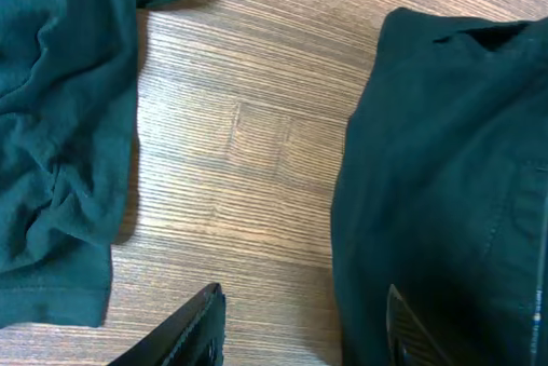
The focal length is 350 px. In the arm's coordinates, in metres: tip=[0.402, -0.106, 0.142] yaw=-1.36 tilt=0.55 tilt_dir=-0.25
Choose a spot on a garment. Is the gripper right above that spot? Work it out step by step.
Garment: at (51, 40)
Going straight down, the gripper lands at: (249, 231)
Offset right in the image: about -0.102 m
Offset up in the image: about 0.101 m
Image right, in the arm's axes = (cos(yaw), sin(yaw)) = (cos(-1.36), sin(-1.36)) = (0.209, -0.978)
Image up, in the arm's axes = (-sin(yaw), cos(yaw)) = (0.978, 0.209)
Move = offset right * image right + offset up * image up = -0.102 * (0.209, -0.978) + 0.101 * (0.978, 0.209) = (0.077, 0.121) m
Target = tip + move = (0.402, -0.106) + (0.077, 0.121) = (0.479, 0.015) m
Distance to move = sqrt(0.077^2 + 0.121^2) = 0.143 m
Lined up (within 0.02 m)? 0.143 >= 0.02, so no
